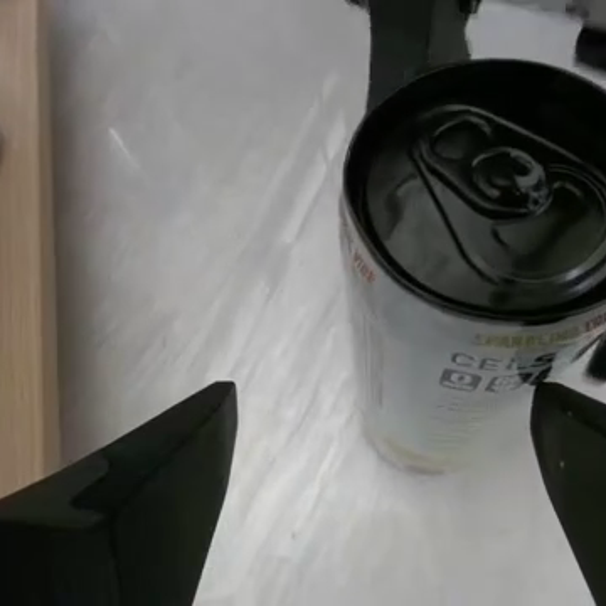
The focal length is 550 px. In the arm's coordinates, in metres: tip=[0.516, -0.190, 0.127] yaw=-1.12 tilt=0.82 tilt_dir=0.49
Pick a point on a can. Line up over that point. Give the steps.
Can: pixel (505, 253)
Going straight down, the gripper lands at: (366, 493)
Offset right in the image ≈ 0.023 m
Offset up in the image ≈ 0.022 m
Image right, in the arm's axes = (cos(yaw), sin(yaw)) = (cos(-1.12), sin(-1.12)) = (0.436, -0.900)
Image up, in the arm's axes = (-sin(yaw), cos(yaw)) = (0.900, 0.436)
Move = offset right × image right + offset up × image up = 0.023 × (0.436, -0.900) + 0.022 × (0.900, 0.436) = (0.030, -0.011) m
New position = tip + move = (0.516, -0.190) + (0.030, -0.011) = (0.546, -0.201) m
Distance to move = √(0.030² + (-0.011)²) = 0.032 m
Lined up before the move (within 0.02 m)? 0.032 ≥ 0.02, so no
